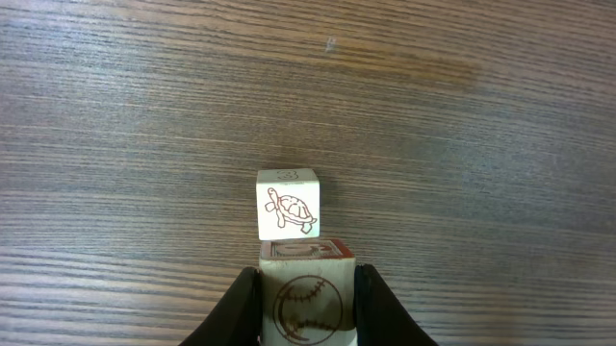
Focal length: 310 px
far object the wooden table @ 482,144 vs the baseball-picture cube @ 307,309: The wooden table.
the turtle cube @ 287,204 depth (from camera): 14.8 centimeters.
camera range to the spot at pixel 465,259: 20.3 centimeters.
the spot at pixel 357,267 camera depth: 9.2 centimeters.
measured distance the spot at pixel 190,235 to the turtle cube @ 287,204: 6.9 centimeters.
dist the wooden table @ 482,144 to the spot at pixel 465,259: 7.6 centimeters.
